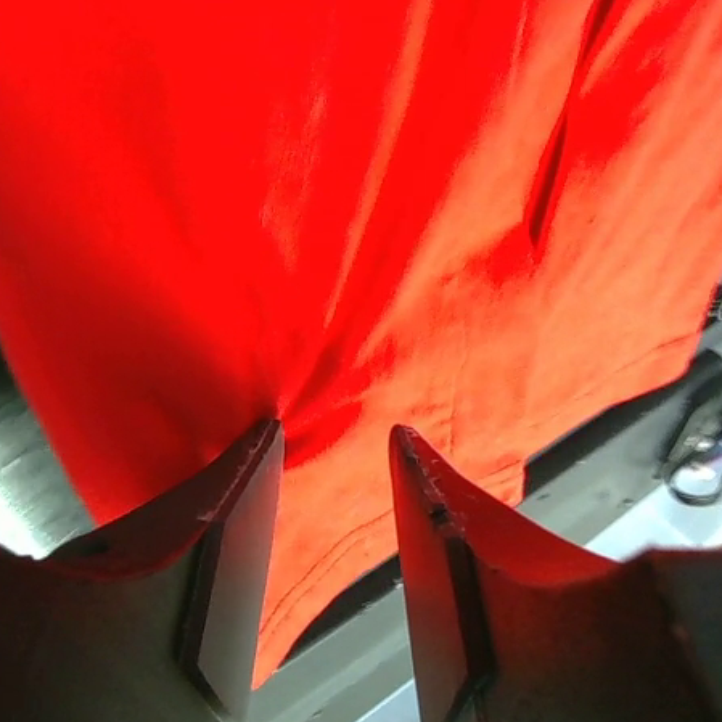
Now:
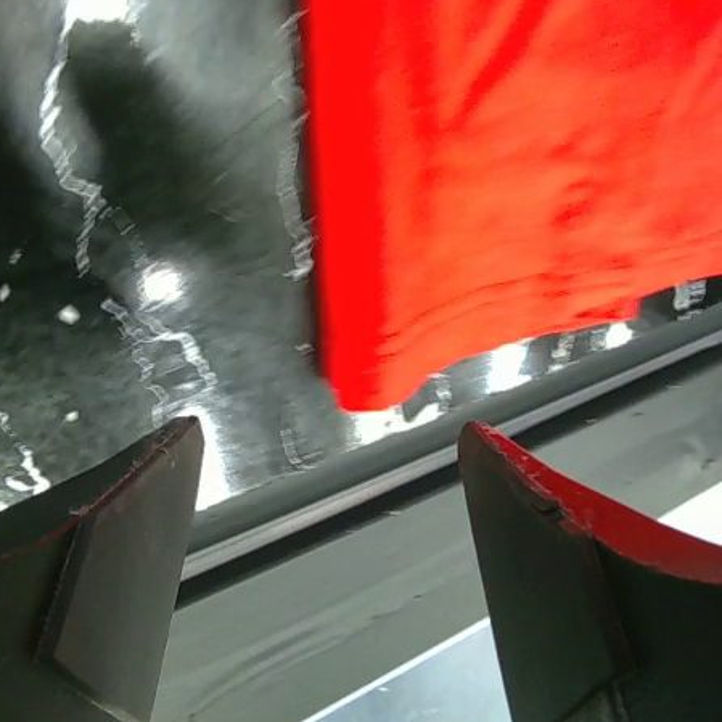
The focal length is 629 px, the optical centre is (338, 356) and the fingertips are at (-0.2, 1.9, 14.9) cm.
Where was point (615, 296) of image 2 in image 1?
[501, 490]
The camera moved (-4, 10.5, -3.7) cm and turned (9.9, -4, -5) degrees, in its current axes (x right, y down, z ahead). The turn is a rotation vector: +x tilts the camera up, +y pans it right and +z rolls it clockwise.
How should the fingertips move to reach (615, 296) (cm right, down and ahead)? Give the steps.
In image 1: (501, 490)
Lens distortion: small
Without the rotation = (501, 490) rotated by (-9.9, 4, 5) degrees = (541, 631)
Parallax in y = 631 - 296 = 335 px
Pixels from centre = 631 - 356 = 275 px
Depth = (focal length * move down - pixels from centre * move ahead) / parallax = (629 * 10.5 - 275 * (-3.7)) / 335 = (6604.5 - (-1017.5)) / 335 = 7622 / 335 = 22.8 cm
Right of the camera = (x - centre x) * depth / focal length = (615 - 338) * 22.8 / 629 = 10.0 cm
Down from the camera = (y - centre y) * depth / focal length = (296 - 356) * 22.8 / 629 = -2.2 cm
From the fingertips = (right, down, depth) - fingertips = (10.0, -2.2, 22.8) - (-0.2, 1.9, 14.9) = (10.2, -4.1, 7.9) cm
Between the fingers? no
